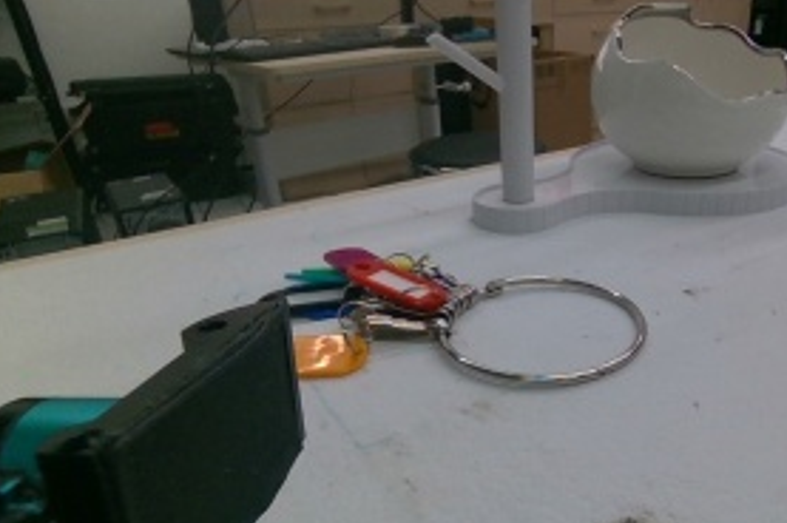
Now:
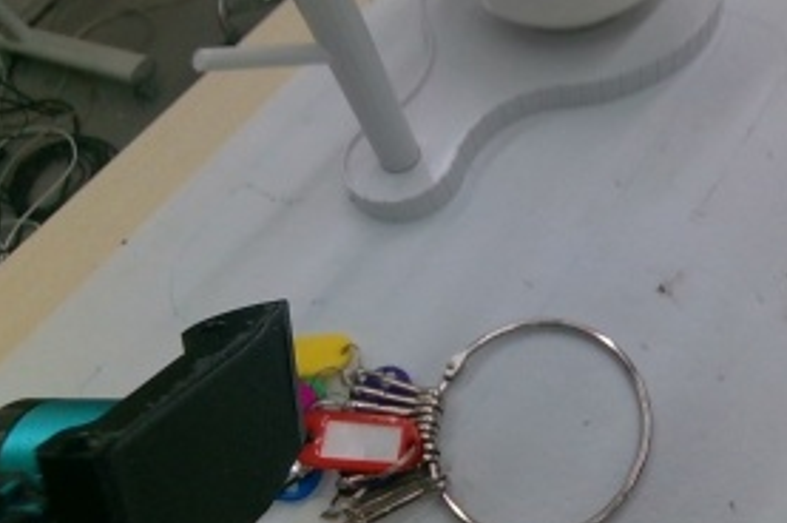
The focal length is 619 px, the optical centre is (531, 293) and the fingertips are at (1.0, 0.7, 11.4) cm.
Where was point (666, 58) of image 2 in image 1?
[742, 194]
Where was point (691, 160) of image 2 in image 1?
[743, 246]
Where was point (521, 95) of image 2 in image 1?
[623, 190]
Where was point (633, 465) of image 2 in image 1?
[613, 364]
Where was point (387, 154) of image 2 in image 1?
[510, 185]
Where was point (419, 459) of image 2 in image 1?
[436, 307]
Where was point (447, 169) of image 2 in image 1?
[548, 204]
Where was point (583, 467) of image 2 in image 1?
[568, 355]
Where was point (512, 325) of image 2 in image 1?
[556, 277]
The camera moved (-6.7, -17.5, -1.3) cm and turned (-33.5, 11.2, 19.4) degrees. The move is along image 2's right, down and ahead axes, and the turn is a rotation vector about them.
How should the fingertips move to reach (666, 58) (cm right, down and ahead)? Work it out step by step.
In image 1: (742, 194)
Lens distortion: small
Without the rotation = (742, 194) rotated by (33.5, -11.2, -19.4) degrees = (531, -326)
Parallax in y = -326 - 58 = -384 px
Pixels from centre = -326 - 293 = -619 px
Depth = (focal length * move down - pixels from centre * move ahead) / parallax = (619 * (-17.5) - (-619) * (-1.3)) / (-384) = (-10832.5 - 804.7) / (-384) = -11637.2 / (-384) = 30.3 cm
Right of the camera = (x - centre x) * depth / focal length = (666 - 531) * 30.3 / 619 = 6.6 cm
Down from the camera = (y - centre y) * depth / focal length = (58 - 293) * 30.3 / 619 = -11.5 cm
From the fingertips = (right, down, depth) - fingertips = (6.6, -11.5, 30.3) - (1.0, 0.7, 11.4) = (5.6, -12.2, 18.9) cm
Is that point where the fingertips would close? no
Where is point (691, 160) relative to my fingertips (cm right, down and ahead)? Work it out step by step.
In image 1: (743, 246)
Lens distortion: small
Without the rotation = (743, 246) rotated by (33.5, -11.2, -19.4) degrees = (549, -239)
Parallax in y = -239 - 160 = -399 px
Pixels from centre = -239 - 293 = -532 px
Depth = (focal length * move down - pixels from centre * move ahead) / parallax = (619 * (-17.5) - (-532) * (-1.3)) / (-399) = (-10832.5 - 691.6) / (-399) = -11524.1 / (-399) = 28.9 cm
Right of the camera = (x - centre x) * depth / focal length = (691 - 531) * 28.9 / 619 = 7.5 cm
Down from the camera = (y - centre y) * depth / focal length = (160 - 293) * 28.9 / 619 = -6.2 cm
From the fingertips = (right, down, depth) - fingertips = (7.5, -6.2, 28.9) - (1.0, 0.7, 11.4) = (6.5, -6.9, 17.5) cm
Is that point where the fingertips would close? no
